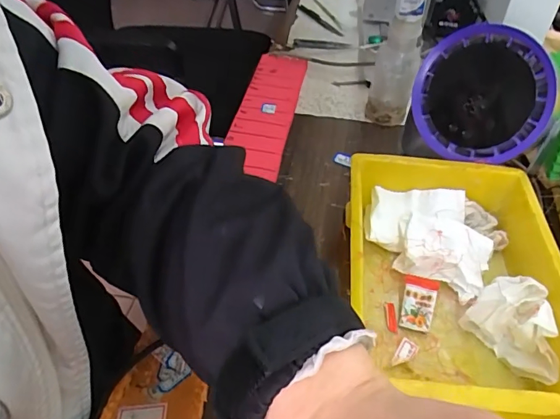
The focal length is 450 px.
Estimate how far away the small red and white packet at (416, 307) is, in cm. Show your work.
Edges: (423, 277), (411, 330)
True size: about 4.8 cm
Size in the image = sqrt((423 - 411)^2 + (330 - 277)^2) = 54 px
Depth = focal length * true size / size in the image = 450 * 4.8 / 54 = 40.0 cm
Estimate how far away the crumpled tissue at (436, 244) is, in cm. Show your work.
Edges: (373, 187), (498, 250)
True size: about 14.2 cm
Size in the image = sqrt((498 - 373)^2 + (250 - 187)^2) = 140 px
Depth = focal length * true size / size in the image = 450 * 14.2 / 140 = 45.6 cm
